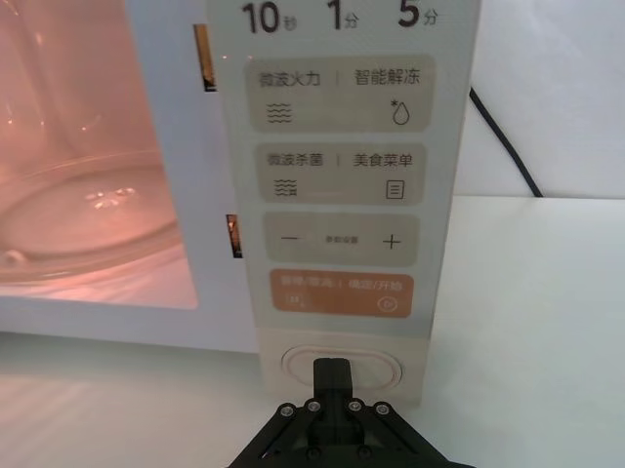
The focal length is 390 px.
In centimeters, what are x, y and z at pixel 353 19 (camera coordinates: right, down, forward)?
(1.2, -6.1, 10.8)

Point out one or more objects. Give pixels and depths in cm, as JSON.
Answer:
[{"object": "button", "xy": [375, 370], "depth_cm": 18.2}]

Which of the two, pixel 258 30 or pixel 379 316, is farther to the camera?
pixel 379 316

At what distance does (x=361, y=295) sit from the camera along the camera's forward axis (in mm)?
159

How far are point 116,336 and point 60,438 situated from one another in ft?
0.193

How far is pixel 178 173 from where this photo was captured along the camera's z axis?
0.470ft

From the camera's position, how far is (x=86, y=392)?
0.754 feet

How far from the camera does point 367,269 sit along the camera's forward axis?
0.151 meters

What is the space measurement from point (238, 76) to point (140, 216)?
0.720 ft

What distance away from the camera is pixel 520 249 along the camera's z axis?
343mm

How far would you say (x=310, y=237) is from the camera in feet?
0.484

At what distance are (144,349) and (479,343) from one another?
0.223 metres

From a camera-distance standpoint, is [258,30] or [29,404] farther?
[29,404]

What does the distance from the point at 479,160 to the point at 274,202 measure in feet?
1.143

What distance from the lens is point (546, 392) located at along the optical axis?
219 mm

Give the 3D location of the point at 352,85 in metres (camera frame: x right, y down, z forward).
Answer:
(0.012, -0.046, 0.117)

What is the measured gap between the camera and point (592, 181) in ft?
1.344

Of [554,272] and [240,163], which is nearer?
[240,163]
